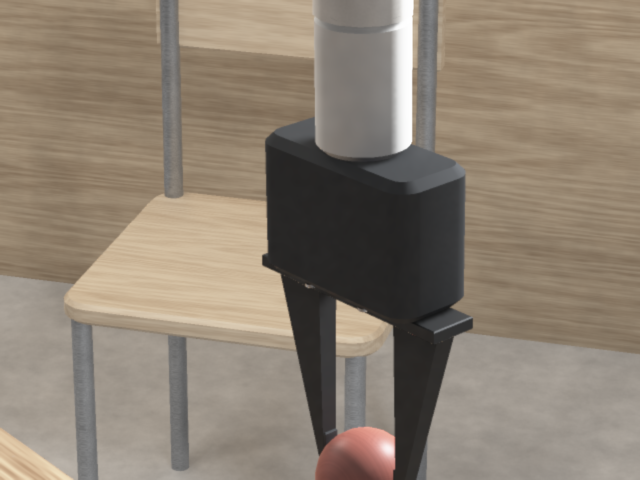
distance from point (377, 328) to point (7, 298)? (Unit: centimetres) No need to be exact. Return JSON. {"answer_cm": 133}
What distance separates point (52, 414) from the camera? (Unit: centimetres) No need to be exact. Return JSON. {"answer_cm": 368}
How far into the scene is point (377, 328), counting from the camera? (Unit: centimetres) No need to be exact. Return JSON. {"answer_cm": 292}
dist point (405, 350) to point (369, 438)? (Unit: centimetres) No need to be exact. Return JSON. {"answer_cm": 6}
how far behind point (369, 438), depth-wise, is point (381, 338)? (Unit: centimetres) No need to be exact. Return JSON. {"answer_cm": 192}
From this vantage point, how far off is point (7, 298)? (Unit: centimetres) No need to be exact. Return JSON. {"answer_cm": 409}
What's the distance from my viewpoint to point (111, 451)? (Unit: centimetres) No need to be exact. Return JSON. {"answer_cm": 357}
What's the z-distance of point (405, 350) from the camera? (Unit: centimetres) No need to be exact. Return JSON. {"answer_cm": 96}
